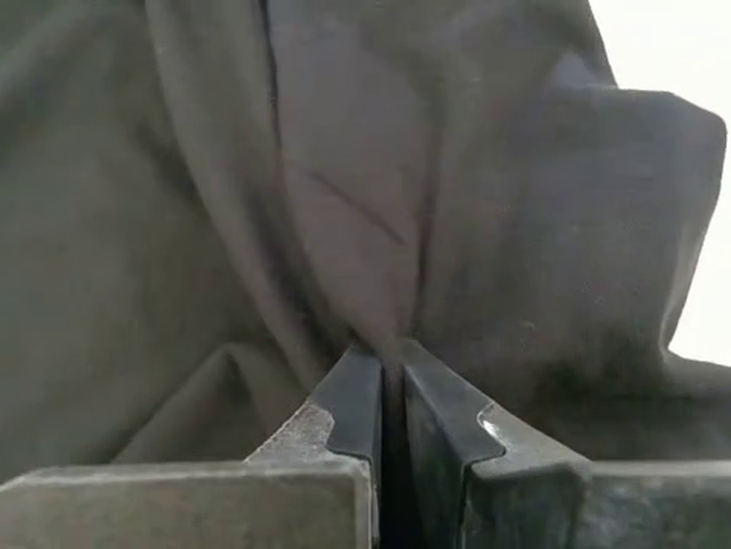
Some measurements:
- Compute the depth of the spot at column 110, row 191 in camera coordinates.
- I'd estimate 15 cm.
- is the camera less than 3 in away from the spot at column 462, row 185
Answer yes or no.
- no
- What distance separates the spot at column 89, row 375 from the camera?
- 14 cm, roughly.
